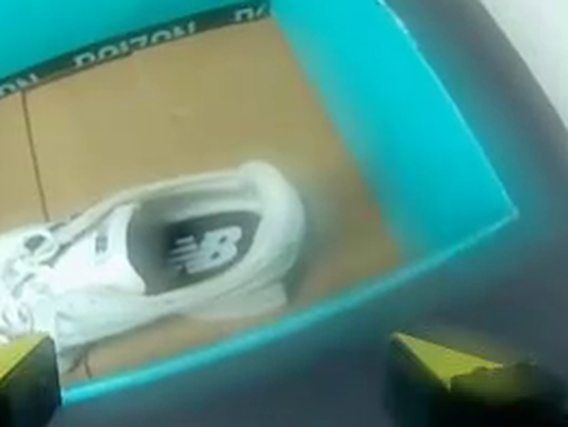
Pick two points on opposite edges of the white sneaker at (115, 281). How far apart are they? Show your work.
Actual size ≈ 7.3 cm
Edges: (92, 207), (131, 330)
Apparent size = √((131 - 92)² + (330 - 207)²) = 129 px
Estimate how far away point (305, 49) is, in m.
0.383
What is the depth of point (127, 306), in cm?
23.6
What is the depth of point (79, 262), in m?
0.241
